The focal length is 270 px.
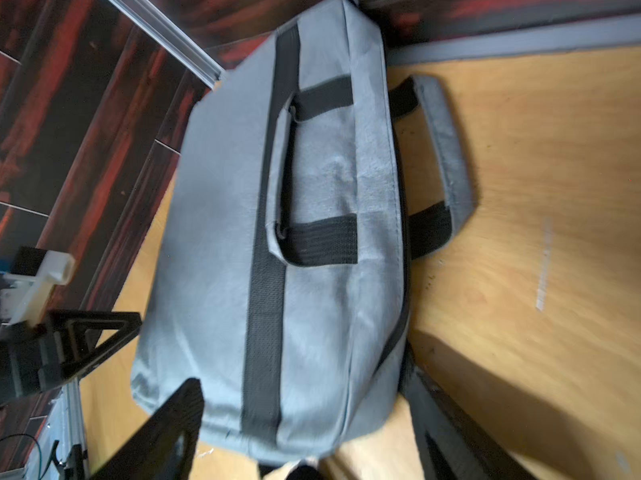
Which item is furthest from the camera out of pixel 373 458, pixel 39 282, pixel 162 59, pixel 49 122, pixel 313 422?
pixel 162 59

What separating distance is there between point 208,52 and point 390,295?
591 mm

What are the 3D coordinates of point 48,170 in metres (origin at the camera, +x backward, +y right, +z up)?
(-0.486, -0.543, 0.129)

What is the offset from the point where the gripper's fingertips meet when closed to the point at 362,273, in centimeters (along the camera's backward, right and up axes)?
(-8.9, 3.5, 3.0)

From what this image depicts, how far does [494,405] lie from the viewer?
0.569 feet

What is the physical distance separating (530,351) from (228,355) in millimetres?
208

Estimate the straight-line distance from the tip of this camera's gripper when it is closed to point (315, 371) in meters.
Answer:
0.092

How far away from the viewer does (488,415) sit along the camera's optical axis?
0.570 ft

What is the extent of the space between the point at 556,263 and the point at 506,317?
4.2cm

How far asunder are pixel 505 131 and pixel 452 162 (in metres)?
0.044

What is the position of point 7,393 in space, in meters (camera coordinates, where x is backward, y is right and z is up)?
(-0.224, -0.292, -0.134)

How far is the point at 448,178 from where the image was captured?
0.696 feet

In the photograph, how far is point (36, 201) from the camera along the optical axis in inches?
19.11

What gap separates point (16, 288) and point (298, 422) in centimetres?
31.0

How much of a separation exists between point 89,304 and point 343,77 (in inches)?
28.97

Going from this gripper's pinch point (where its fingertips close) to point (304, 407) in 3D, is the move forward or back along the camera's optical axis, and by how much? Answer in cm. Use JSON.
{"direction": "forward", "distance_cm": 8.4}

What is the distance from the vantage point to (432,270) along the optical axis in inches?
8.41

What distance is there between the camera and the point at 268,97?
11.11 inches

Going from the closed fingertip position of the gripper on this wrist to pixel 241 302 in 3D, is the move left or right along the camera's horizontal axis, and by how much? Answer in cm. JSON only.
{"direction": "left", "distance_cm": 6.0}

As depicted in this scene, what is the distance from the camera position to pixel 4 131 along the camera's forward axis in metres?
0.433

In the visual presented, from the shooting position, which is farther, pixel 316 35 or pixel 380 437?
pixel 316 35

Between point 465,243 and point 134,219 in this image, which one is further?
point 134,219

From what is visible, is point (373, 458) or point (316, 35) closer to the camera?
point (373, 458)

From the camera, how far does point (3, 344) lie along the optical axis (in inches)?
8.73

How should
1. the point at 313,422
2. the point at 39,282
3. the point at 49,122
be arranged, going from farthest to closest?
the point at 49,122, the point at 39,282, the point at 313,422

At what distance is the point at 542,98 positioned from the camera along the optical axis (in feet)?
0.691

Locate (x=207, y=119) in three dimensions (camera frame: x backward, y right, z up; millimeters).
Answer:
(-367, -161, 159)
